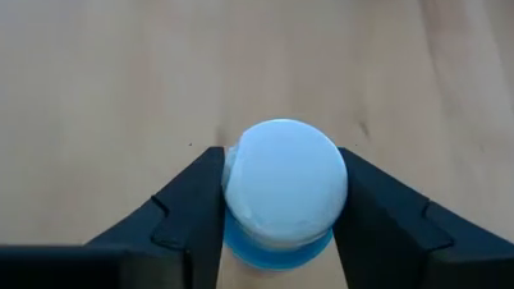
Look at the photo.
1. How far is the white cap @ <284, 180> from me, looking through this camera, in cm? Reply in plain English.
The white cap @ <284, 180> is at a depth of 8.7 centimetres.
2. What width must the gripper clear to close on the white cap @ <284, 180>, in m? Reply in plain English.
Measured across, the white cap @ <284, 180> comes to 0.026 metres.
